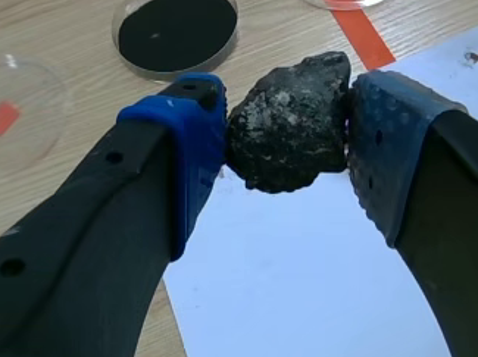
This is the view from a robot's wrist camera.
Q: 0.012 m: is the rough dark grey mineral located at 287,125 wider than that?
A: Yes.
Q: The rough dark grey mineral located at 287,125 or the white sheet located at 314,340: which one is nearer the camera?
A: The rough dark grey mineral.
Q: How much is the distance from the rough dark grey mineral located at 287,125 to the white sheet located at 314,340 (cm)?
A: 20.1 cm.
